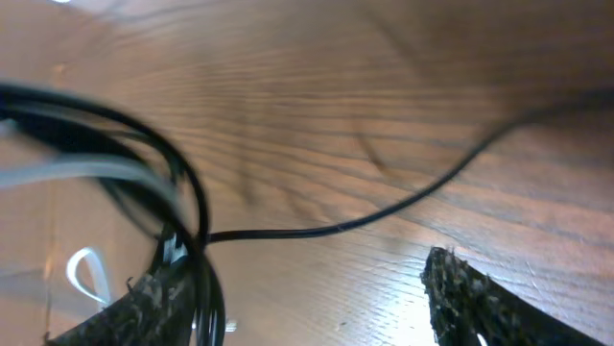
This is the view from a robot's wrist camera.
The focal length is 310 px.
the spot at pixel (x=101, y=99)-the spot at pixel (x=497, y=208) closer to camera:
the spot at pixel (x=497, y=208)
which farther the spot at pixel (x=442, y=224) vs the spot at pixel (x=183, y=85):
the spot at pixel (x=183, y=85)
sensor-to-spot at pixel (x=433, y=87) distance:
177 mm
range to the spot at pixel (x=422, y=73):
182 mm
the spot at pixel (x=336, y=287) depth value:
218 mm
